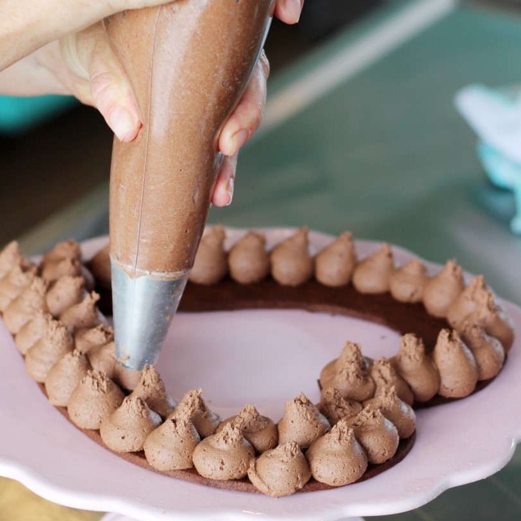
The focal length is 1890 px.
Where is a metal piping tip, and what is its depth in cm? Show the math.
Location: (142, 315)
Edge pixels: (133, 369), (148, 273)
Size in the image = sqrt((148 - 133)^2 + (369 - 273)^2) = 97 px
Physical size ≈ 4.3 cm
Depth = focal length * physical size / size in the image = 1890 * 4.3 / 97 = 83.8 cm
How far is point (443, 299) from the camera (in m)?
0.911
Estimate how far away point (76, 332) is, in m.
0.872
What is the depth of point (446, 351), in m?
0.840
